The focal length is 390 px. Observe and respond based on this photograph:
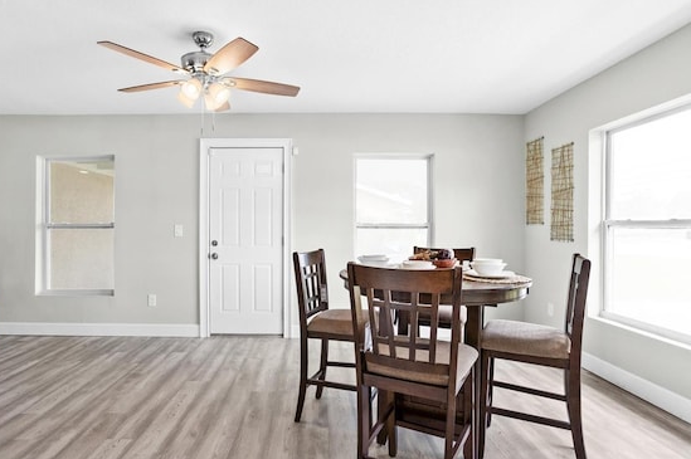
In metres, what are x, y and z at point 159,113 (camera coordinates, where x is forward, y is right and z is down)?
(4.16, -2.03, -1.26)

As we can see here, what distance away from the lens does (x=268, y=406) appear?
2.50 metres

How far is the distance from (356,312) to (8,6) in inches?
103

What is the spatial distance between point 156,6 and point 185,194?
7.54 ft

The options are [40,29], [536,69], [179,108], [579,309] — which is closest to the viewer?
[579,309]

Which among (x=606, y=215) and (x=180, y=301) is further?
(x=180, y=301)

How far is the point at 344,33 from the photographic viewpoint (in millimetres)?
2531

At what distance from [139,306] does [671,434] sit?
4.53 m

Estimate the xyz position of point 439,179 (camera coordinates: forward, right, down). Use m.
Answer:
(4.28, 1.02, -0.54)

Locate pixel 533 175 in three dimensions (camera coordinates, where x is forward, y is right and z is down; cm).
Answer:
(418, 196, -56)

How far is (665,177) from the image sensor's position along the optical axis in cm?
278

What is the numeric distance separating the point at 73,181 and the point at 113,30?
8.58 ft

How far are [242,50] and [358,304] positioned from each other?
1.46 metres

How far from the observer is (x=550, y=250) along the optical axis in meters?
3.86

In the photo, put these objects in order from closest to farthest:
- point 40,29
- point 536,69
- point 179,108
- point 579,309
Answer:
point 579,309
point 40,29
point 536,69
point 179,108

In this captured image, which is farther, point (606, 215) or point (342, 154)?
point (342, 154)

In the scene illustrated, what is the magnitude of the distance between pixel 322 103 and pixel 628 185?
8.90ft

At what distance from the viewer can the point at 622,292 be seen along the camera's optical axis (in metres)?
3.18

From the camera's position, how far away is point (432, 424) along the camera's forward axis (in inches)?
74.2

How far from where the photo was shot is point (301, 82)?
334 cm

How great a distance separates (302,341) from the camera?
2361 mm

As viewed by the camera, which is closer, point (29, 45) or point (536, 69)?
point (29, 45)

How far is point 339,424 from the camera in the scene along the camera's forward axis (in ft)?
7.52
